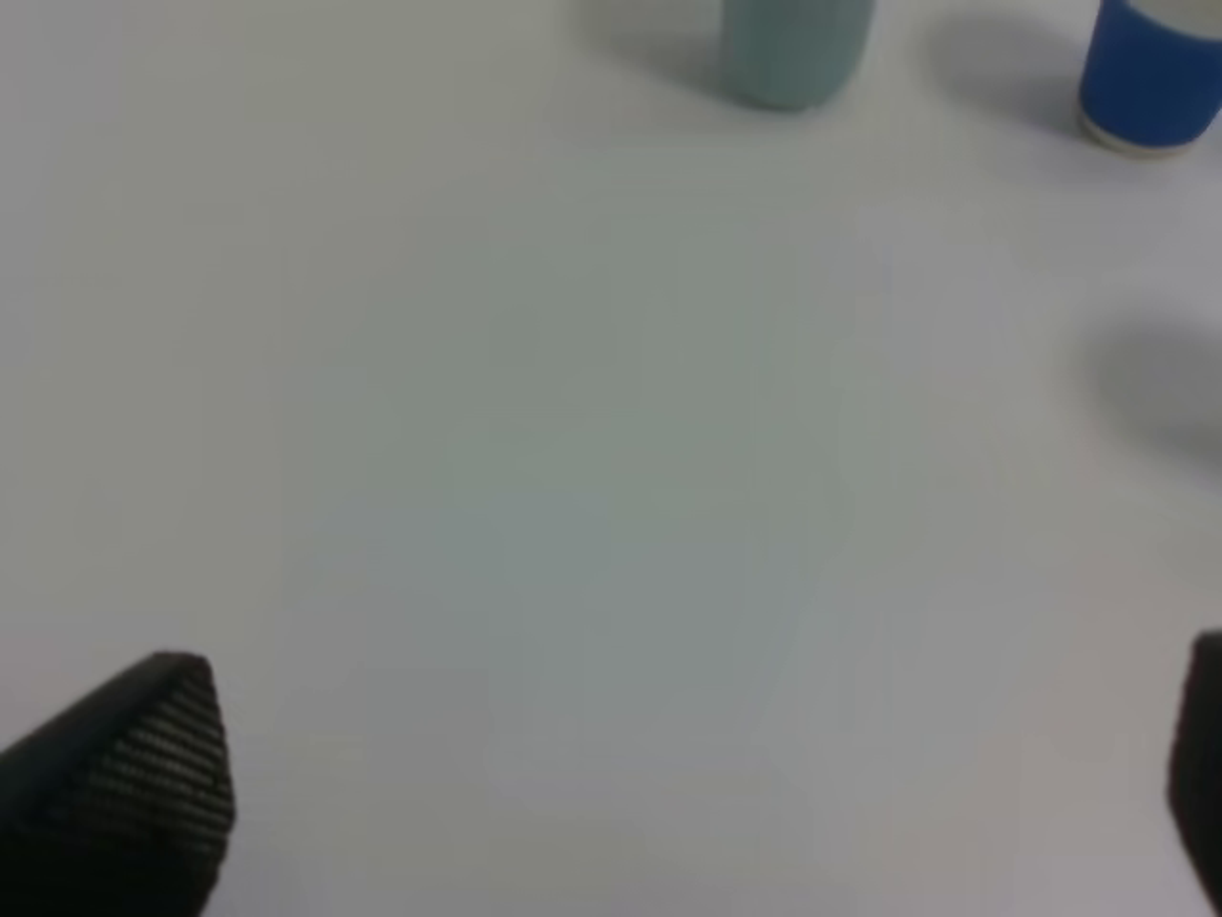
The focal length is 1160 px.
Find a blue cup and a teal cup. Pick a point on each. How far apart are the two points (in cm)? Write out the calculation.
Blue cup: at (1154, 71), depth ~ 41.2 cm
Teal cup: at (787, 44), depth ~ 44.0 cm
Gap in the image plane ~ 12.6 cm
Depth gap = 44.0 - 41.2 = 2.8 cm
Total distance = sqrt(gap in the image plane**2 + depth gap**2) = sqrt(12.6**2 + 2.8**2) = 12.9 cm
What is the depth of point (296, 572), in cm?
33.3
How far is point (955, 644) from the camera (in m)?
0.319
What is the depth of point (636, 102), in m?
0.475
